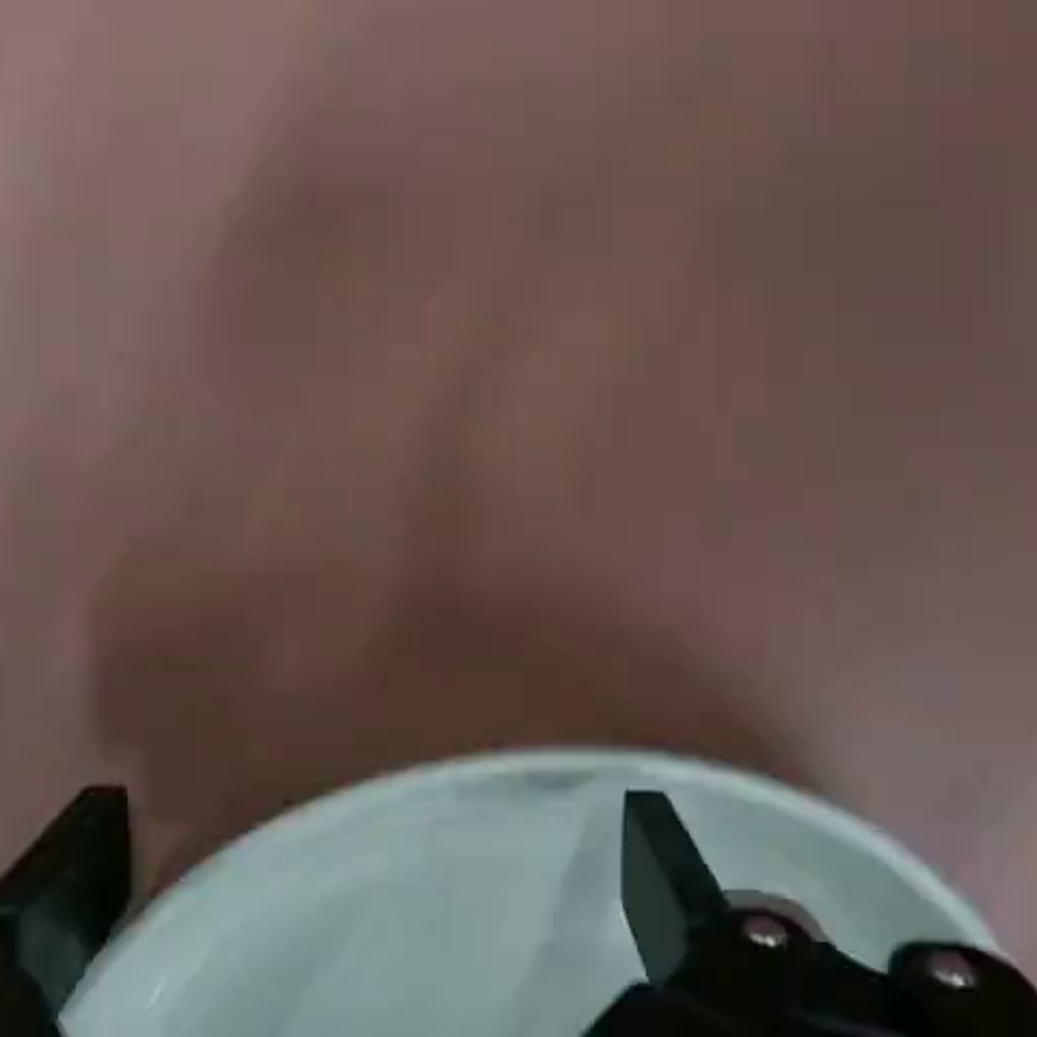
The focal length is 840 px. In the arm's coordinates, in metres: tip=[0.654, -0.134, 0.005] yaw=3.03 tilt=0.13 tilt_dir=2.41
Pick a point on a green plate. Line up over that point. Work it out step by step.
Green plate: at (465, 927)
Going straight down, the gripper lands at: (380, 802)
Error right in the image: about 0.015 m
Error up in the image: about -0.025 m
Image right, in the arm's axes = (cos(yaw), sin(yaw)) = (cos(3.03), sin(3.03)) = (-0.994, 0.111)
Image up, in the arm's axes = (-sin(yaw), cos(yaw)) = (-0.111, -0.994)
Move = error right * image right + error up * image up = 0.015 * (-0.994, 0.111) + (-0.025) * (-0.111, -0.994) = (-0.012, 0.027) m
Target = tip + move = (0.654, -0.134) + (-0.012, 0.027) = (0.642, -0.107) m
Distance to move = sqrt((-0.012)^2 + 0.027^2) = 0.030 m
Lined up to begin with (within 0.02 m)? 0.030 >= 0.02, so no
